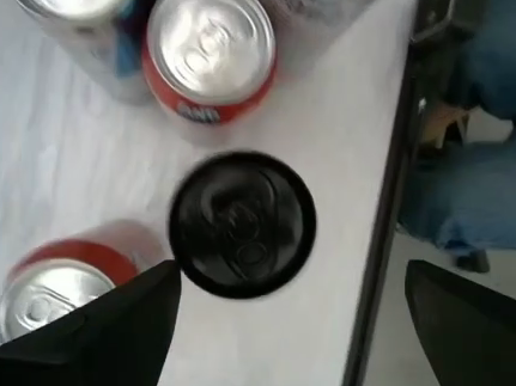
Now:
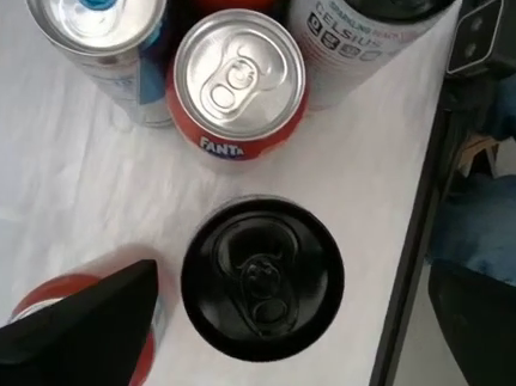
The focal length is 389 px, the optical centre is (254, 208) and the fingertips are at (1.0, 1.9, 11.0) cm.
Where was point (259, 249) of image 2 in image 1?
[238, 196]
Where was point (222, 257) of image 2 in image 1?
[204, 206]
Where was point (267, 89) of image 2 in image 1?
[239, 53]
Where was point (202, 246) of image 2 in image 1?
[184, 198]
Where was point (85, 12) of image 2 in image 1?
out of view
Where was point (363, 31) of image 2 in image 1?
out of view
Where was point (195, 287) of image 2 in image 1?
[181, 238]
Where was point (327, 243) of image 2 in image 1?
[301, 190]
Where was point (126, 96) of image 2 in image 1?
[102, 68]
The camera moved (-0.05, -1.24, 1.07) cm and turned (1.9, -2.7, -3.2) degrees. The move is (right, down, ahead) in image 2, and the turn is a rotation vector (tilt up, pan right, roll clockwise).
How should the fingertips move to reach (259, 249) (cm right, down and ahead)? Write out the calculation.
Match in image 1: (238, 196)
Lens distortion: small
Without the rotation = (238, 196) rotated by (-1.9, 2.7, 3.2) degrees = (257, 209)
Disparity in y = 209 − 249 = -40 px
Pixels from centre = 209 − 208 = 1 px
Depth = (focal length × move down − pixels from centre × move ahead) / disparity = (389 × (-1.24) − 1 × 1.07) / (-40) = (-482.36 − 1.07) / (-40) = -483.43 / (-40) = 12.1 cm
Right of the camera = (x − centre x) × depth / focal length = (259 − 254) × 12.1 / 389 = 0.2 cm
Down from the camera = (y − centre y) × depth / focal length = (249 − 208) × 12.1 / 389 = 1.3 cm
Offset = (right, down, depth) − fingertips = (0.2, 1.3, 12.1) − (1.0, 1.9, 11.0) = (-0.8, -0.6, 1.1) cm
Between the fingers? maybe
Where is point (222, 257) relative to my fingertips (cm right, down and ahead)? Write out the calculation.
Match in image 1: (204, 206)
Lens distortion: small
Without the rotation = (204, 206) rotated by (-1.9, 2.7, 3.2) degrees = (222, 217)
Disparity in y = 217 − 257 = -40 px
Pixels from centre = 217 − 208 = 9 px
Depth = (focal length × move down − pixels from centre × move ahead) / disparity = (389 × (-1.24) − 9 × 1.07) / (-40) = (-482.36 − 9.63) / (-40) = -491.99 / (-40) = 12.3 cm
Right of the camera = (x − centre x) × depth / focal length = (222 − 254) × 12.3 / 389 = -1.0 cm
Down from the camera = (y − centre y) × depth / focal length = (257 − 208) × 12.3 / 389 = 1.5 cm
Offset = (right, down, depth) − fingertips = (-1.0, 1.5, 12.3) − (1.0, 1.9, 11.0) = (-2.0, -0.4, 1.3) cm
Between the fingers? maybe
